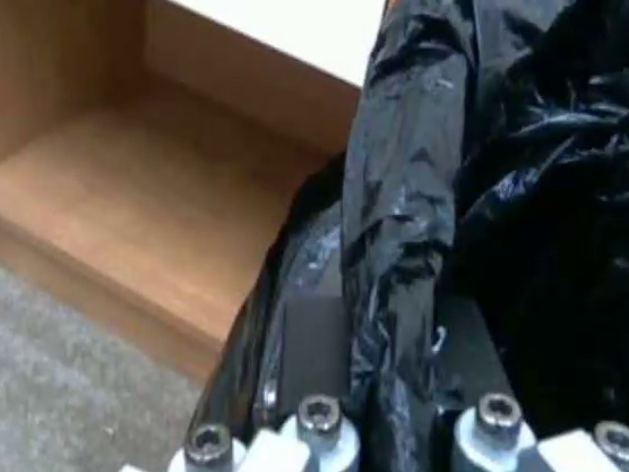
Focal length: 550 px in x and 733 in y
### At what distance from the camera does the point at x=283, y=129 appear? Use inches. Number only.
28.6

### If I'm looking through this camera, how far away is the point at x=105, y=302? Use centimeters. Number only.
53.4

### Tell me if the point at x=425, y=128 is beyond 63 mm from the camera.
Yes.

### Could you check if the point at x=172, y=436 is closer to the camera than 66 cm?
Yes.

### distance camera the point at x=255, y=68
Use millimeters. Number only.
716

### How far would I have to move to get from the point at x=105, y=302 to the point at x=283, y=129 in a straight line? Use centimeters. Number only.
29.3

